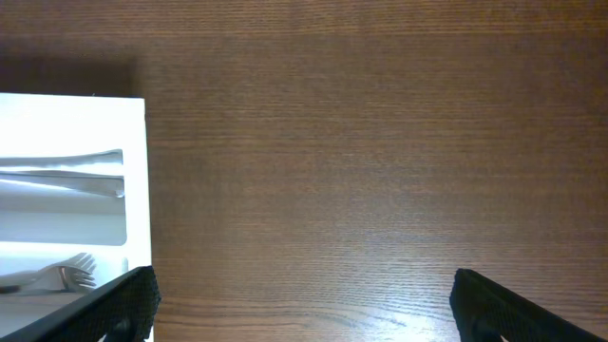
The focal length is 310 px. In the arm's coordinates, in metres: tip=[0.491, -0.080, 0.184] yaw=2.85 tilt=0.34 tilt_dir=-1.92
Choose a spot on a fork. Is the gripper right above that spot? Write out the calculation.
Fork: pixel (64, 276)
Going straight down, the gripper lands at: (298, 188)
Offset right in the image ≈ -0.221 m
Offset up in the image ≈ -0.084 m
Image right, in the arm's axes = (cos(yaw), sin(yaw)) = (cos(2.85), sin(2.85)) = (-0.958, 0.287)
Image up, in the arm's axes = (-sin(yaw), cos(yaw)) = (-0.287, -0.958)
Move = offset right × image right + offset up × image up = -0.221 × (-0.958, 0.287) + (-0.084) × (-0.287, -0.958) = (0.236, 0.017) m
Goal = tip + move = (0.491, -0.080) + (0.236, 0.017) = (0.727, -0.063) m
Length of the move = √(0.236² + 0.017²) = 0.237 m
Lined up (within 0.02 m)? 0.237 ≥ 0.02, so no
